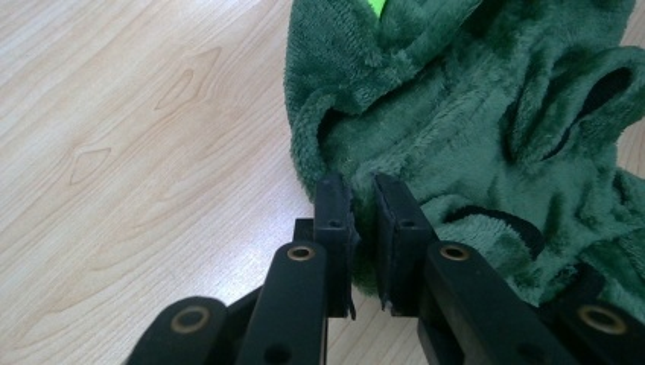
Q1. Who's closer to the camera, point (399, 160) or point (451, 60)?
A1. Of point (451, 60) and point (399, 160), the one nearer the lens is point (399, 160).

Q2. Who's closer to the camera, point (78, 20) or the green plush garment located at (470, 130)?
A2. Of the green plush garment located at (470, 130) and point (78, 20), the one nearer the lens is the green plush garment located at (470, 130).

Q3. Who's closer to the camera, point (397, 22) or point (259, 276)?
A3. Of point (259, 276) and point (397, 22), the one nearer the lens is point (397, 22).

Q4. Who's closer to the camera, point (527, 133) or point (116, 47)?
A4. Of point (116, 47) and point (527, 133), the one nearer the lens is point (527, 133).

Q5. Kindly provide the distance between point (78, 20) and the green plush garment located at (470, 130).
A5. The segment joining point (78, 20) and the green plush garment located at (470, 130) has a length of 10.9 inches.

